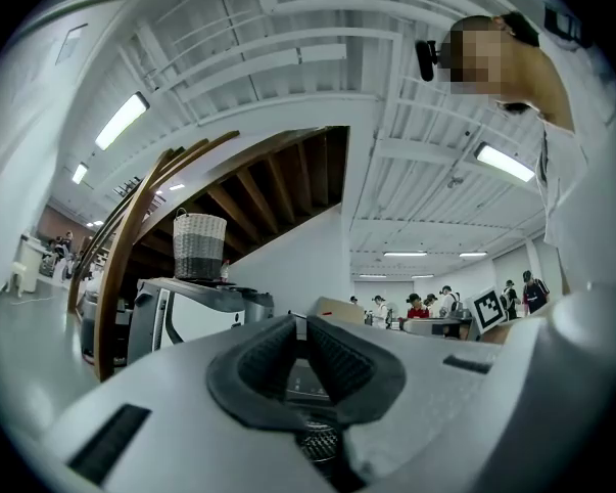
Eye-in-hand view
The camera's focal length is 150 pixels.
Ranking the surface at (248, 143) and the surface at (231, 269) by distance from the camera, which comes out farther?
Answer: It would be the surface at (231, 269).
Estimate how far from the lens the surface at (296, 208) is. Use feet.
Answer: Looks like 6.7 ft.
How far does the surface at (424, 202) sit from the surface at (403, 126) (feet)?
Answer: 5.2 ft
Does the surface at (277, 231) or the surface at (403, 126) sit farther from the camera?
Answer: The surface at (277, 231) is the farther one.
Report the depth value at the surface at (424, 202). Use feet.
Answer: 7.5 ft from the camera.
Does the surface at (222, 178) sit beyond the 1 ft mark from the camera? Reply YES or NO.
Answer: YES
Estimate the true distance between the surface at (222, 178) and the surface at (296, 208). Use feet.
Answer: Straight line: 3.8 ft.
